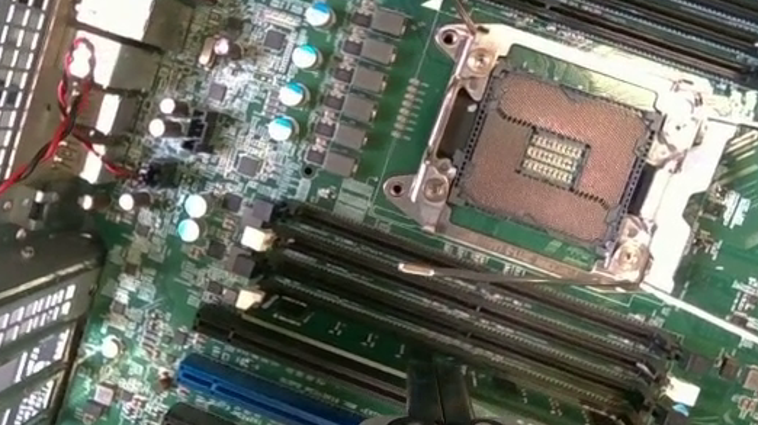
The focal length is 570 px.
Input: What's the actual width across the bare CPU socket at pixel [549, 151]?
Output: 58 mm, roughly.
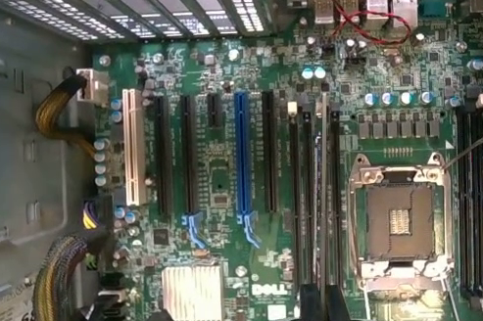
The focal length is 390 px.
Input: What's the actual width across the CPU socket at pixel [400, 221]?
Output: 77 mm, roughly.
